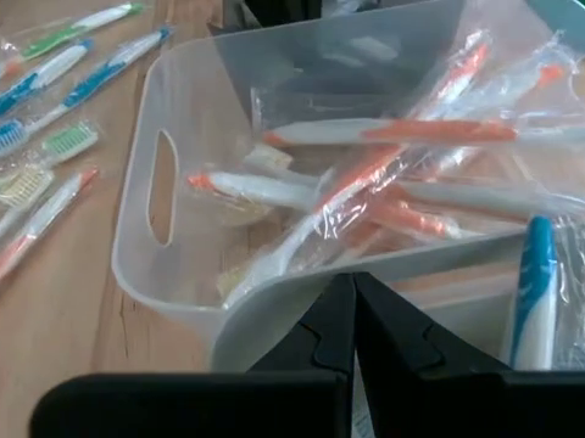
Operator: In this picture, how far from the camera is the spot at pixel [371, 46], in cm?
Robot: That's 21.0 centimetres.
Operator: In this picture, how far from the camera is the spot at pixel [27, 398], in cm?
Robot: That's 17.9 centimetres.
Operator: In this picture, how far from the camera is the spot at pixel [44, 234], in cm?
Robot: That's 23.6 centimetres.
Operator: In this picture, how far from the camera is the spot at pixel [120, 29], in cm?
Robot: That's 38.9 centimetres.
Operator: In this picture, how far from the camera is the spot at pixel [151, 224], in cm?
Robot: That's 23.1 centimetres.
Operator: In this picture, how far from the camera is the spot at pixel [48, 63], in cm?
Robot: That's 34.6 centimetres.
